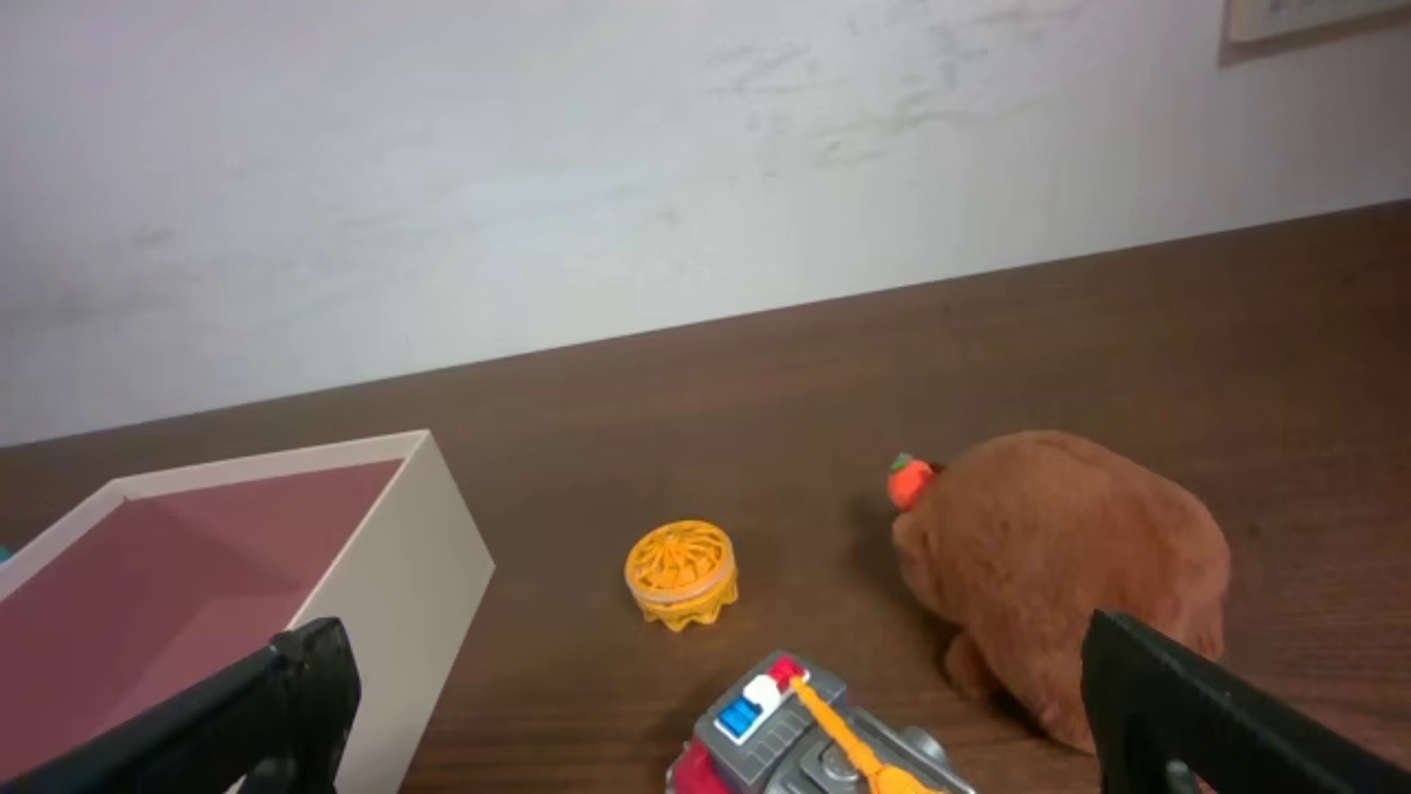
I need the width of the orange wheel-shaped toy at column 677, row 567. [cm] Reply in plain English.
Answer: It's about 4.9 cm across.
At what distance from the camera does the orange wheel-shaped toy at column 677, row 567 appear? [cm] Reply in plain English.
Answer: That's 32.6 cm.
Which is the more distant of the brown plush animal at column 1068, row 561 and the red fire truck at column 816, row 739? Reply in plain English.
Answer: The brown plush animal, by depth.
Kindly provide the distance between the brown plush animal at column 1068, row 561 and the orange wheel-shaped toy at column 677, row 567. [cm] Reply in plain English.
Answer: It's about 16.3 cm.
